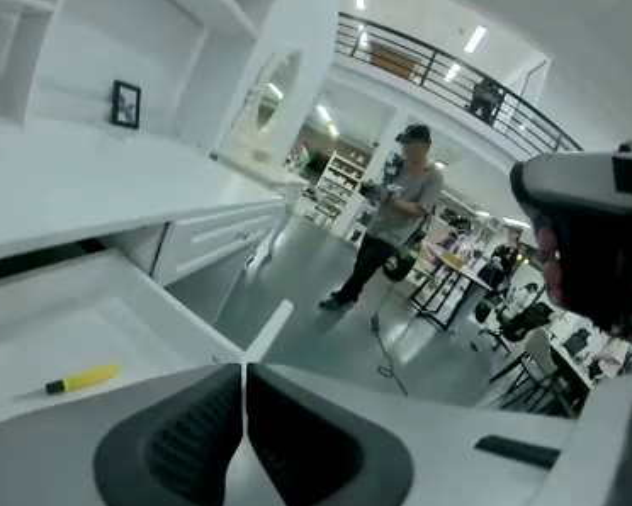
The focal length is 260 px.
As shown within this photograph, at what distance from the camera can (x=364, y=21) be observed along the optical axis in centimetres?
401.8

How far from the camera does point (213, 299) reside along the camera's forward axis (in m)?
1.133

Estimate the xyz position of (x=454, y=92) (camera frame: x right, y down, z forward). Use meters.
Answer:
(2.639, -2.778, 4.167)

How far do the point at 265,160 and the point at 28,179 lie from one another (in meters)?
1.762

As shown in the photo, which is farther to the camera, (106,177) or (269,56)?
(269,56)

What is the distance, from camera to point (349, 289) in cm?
241.9

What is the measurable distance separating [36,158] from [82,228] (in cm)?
22.8

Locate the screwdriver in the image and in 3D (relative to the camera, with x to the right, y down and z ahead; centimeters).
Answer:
(84, 381), at (-28.6, 17.8, 22.8)

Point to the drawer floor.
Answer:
[7, 376]

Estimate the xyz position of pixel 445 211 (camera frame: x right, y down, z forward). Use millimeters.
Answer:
(2518, -763, 4952)

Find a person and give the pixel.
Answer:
[398,208]

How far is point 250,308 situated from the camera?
168.1cm

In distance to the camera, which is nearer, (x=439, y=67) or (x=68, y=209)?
(x=68, y=209)

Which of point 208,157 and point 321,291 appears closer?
point 208,157

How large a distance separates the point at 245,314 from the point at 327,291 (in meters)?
1.185

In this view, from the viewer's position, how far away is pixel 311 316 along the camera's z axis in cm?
206.9

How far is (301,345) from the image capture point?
5.512 ft

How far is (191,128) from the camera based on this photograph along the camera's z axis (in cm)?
93.8

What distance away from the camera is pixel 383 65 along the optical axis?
168.39 inches

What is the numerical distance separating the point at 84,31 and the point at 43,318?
2.558 feet
